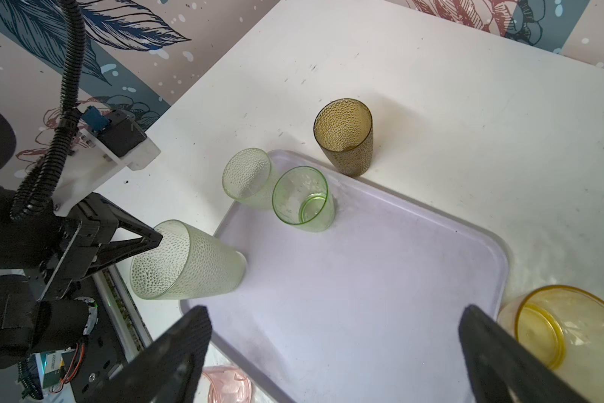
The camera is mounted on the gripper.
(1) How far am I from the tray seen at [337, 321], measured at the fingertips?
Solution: Something like 25.8 centimetres.
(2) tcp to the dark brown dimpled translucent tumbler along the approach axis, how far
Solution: 30.5 centimetres forward.
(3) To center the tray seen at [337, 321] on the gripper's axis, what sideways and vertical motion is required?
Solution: The gripper should go 0.5 centimetres right and 21.3 centimetres down.
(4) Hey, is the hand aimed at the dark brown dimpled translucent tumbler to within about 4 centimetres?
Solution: yes
